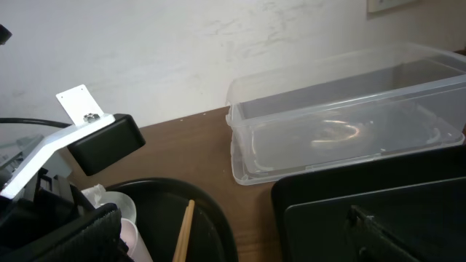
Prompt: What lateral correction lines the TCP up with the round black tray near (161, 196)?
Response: It comes to 11.2 cm left.

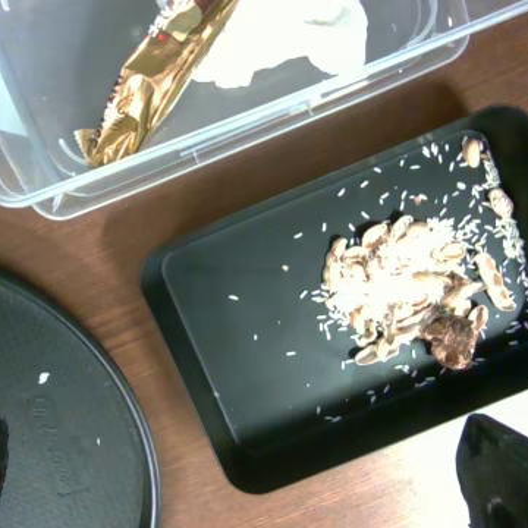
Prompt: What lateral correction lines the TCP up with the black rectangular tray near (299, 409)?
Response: It comes to 5.2 cm right.

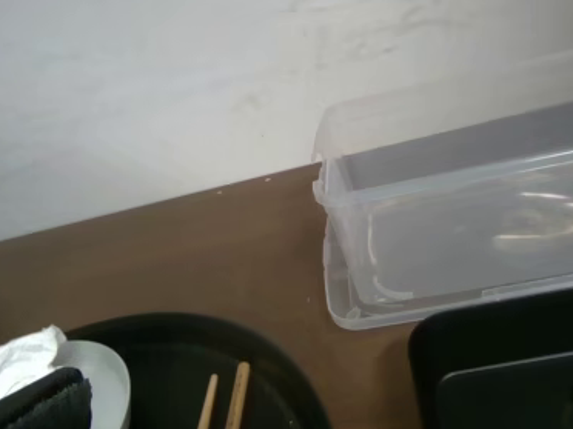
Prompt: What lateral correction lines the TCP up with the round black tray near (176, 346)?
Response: It comes to 11.4 cm left.

